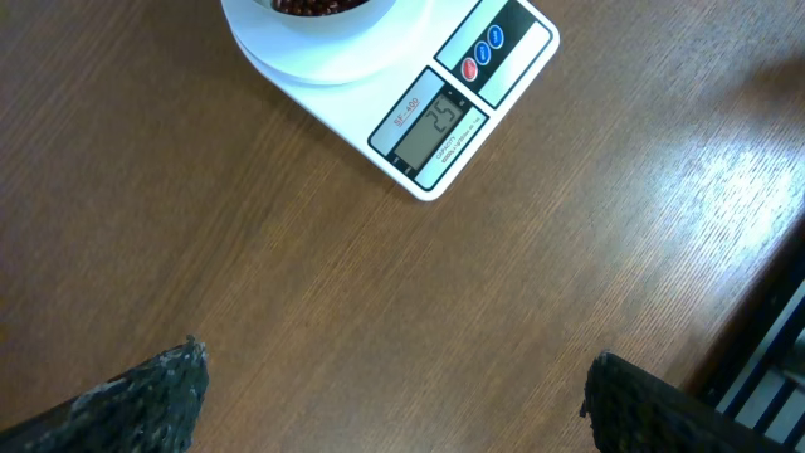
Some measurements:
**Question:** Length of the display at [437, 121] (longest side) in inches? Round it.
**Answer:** 2

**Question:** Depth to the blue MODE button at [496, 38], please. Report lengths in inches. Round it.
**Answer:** 11

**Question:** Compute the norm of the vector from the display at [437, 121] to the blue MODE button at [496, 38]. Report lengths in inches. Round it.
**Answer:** 3

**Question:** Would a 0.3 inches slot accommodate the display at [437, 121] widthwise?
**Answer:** no

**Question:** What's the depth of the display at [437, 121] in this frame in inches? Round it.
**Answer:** 11

